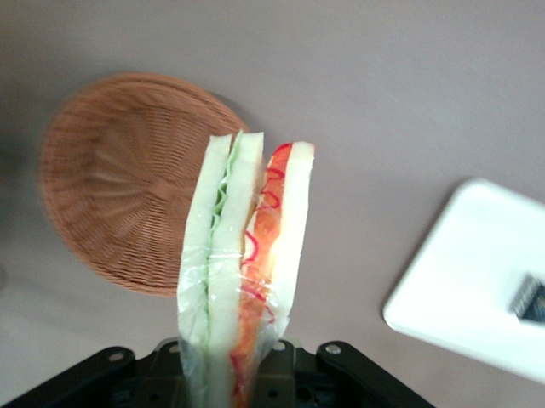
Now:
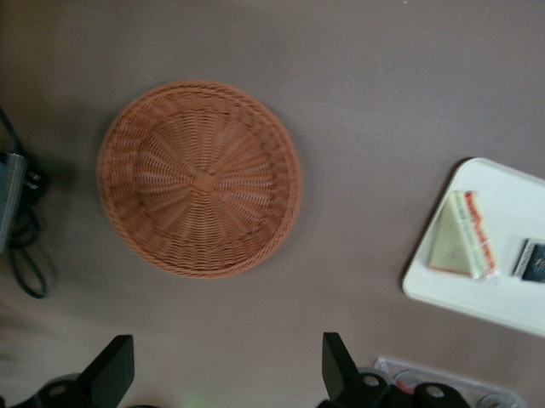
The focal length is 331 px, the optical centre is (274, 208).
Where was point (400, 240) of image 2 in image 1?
[384, 266]
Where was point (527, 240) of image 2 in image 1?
[530, 277]
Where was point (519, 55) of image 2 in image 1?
[541, 62]
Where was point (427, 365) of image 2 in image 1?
hidden
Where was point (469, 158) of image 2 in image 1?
[469, 178]
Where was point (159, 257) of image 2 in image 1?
[110, 270]
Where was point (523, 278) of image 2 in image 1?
[522, 317]
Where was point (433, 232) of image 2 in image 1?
[423, 259]
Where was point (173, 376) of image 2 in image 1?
hidden
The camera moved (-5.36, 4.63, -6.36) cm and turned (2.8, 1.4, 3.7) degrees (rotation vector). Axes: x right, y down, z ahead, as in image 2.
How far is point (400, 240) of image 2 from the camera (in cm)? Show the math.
In image 1: (384, 266)
Lens distortion: small
Corrected for the turn = (384, 266) rotated by (-2.8, -1.4, -3.7) degrees = (380, 275)
Parallax in y = 275 - 240 = 35 px
Pixels from centre = 275 - 208 = 67 px
Depth = (focal length · move down - pixels from centre · move ahead) / parallax = (331 · 4.63 - 67 · (-6.36)) / 35 = (1532.53 - (-426.12)) / 35 = 1958.65 / 35 = 56.0 cm
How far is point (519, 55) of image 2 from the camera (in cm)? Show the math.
In image 1: (541, 62)
Lens distortion: small
Corrected for the turn = (541, 62) rotated by (-2.8, -1.4, -3.7) degrees = (514, 68)
Parallax in y = 68 - 55 = 13 px
Pixels from centre = 68 - 208 = -140 px
Depth = (focal length · move down - pixels from centre · move ahead) / parallax = (331 · 4.63 - (-140) · (-6.36)) / 13 = (1532.53 - 890.4) / 13 = 642.13 / 13 = 49.4 cm
